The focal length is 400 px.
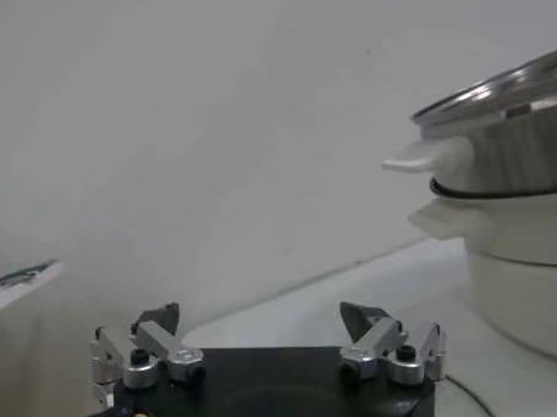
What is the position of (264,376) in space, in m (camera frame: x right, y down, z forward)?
(-0.006, 0.065, 0.155)

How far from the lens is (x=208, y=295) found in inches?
27.67

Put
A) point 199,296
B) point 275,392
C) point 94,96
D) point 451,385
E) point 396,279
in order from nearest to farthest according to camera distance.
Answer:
point 275,392 → point 451,385 → point 396,279 → point 94,96 → point 199,296

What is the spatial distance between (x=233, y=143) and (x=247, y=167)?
0.151 feet

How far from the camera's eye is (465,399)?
32.9cm

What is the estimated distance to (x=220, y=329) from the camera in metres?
0.646

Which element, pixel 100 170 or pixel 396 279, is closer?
pixel 396 279

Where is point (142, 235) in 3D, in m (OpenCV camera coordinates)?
(-0.239, 0.048, 0.680)

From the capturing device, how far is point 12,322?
0.690 meters

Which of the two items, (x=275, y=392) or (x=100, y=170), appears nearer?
(x=275, y=392)

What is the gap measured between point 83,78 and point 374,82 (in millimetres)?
473

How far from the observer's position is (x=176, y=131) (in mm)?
656

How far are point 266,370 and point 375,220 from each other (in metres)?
0.564

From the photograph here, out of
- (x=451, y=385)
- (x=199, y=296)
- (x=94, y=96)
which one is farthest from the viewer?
(x=199, y=296)

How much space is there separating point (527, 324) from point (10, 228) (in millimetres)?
753

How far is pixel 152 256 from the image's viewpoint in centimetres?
68.7

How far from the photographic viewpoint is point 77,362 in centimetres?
70.8

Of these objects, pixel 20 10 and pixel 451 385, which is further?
pixel 20 10

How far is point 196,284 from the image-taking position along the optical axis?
69.9cm

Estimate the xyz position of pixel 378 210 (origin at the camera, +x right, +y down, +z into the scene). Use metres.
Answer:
(0.165, 0.003, 0.694)

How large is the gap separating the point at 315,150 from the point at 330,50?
15.8cm

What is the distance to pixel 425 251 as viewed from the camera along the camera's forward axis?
25.77 inches

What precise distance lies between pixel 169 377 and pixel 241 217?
0.531 meters
